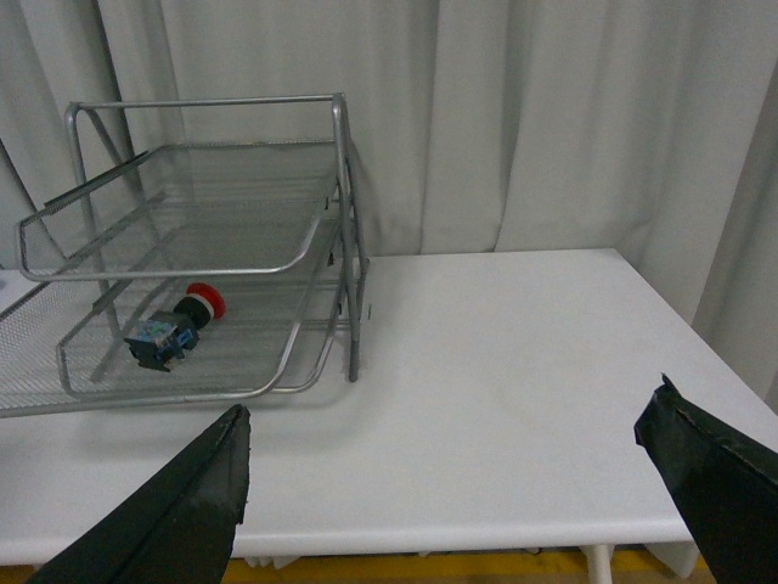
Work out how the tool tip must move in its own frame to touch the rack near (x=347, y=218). Left by 52 mm, down by 106 mm and forward by 388 mm
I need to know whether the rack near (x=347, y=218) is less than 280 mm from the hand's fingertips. No
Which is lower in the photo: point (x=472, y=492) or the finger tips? Point (x=472, y=492)
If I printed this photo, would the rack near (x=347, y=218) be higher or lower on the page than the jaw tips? Higher
